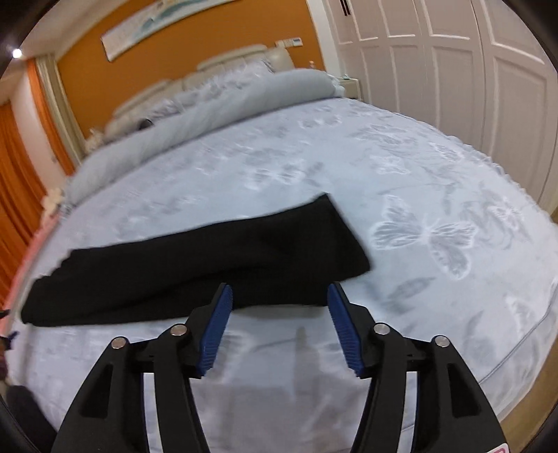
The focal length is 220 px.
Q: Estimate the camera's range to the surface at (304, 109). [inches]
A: about 28.6 in
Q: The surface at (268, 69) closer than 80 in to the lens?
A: yes
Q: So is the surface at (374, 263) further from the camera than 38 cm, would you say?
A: no
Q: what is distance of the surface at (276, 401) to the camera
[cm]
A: about 13.2 cm
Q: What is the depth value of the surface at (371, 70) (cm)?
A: about 127.8 cm
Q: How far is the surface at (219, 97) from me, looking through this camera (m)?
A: about 0.824 m
